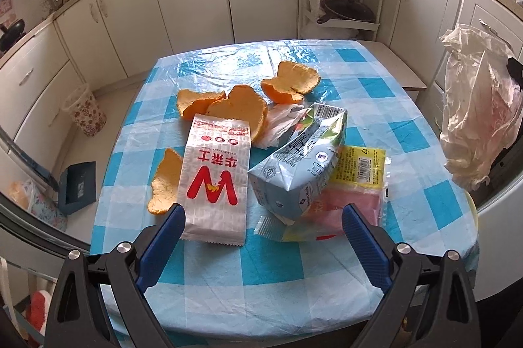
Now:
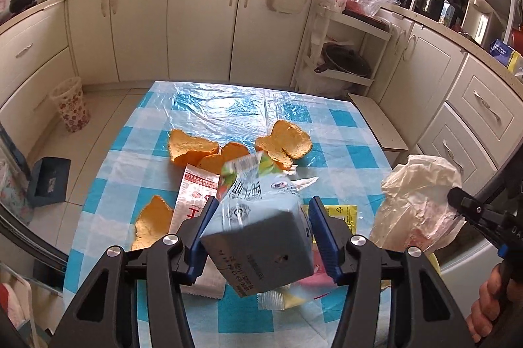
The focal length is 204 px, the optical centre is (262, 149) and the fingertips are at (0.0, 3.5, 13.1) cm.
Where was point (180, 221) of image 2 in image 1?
[191, 163]
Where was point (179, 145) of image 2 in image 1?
[187, 102]
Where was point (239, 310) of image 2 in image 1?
[264, 256]
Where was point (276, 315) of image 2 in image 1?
[305, 259]
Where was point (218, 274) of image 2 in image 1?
[239, 215]
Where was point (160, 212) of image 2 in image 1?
[173, 165]
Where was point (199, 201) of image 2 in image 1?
[209, 144]
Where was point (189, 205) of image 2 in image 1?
[199, 147]
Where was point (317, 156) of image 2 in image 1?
[329, 90]
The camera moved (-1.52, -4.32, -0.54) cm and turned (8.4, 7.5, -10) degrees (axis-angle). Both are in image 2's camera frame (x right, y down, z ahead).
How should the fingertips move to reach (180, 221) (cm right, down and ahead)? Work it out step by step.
In image 1: (191, 163)
Lens distortion: too large to triangulate
Depth by eye ≈ 17.8 cm
Right of the camera ≈ -8.0 cm
Down from the camera ≈ 7.0 cm
Offset = (right, down, depth) - fingertips = (-8.0, 7.0, 17.8) - (0.0, 3.5, 13.1) = (-8.0, 3.5, 4.7) cm
Between the fingers? no
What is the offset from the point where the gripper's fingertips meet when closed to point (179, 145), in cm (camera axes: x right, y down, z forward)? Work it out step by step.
In image 1: (187, 102)
Lens distortion: too large to triangulate
Depth by eye ≈ 27.8 cm
Right of the camera ≈ -12.0 cm
Down from the camera ≈ -0.5 cm
Offset = (right, down, depth) - fingertips = (-12.0, -0.5, 27.8) - (0.0, 3.5, 13.1) = (-12.0, -4.0, 14.7) cm
Between the fingers? no
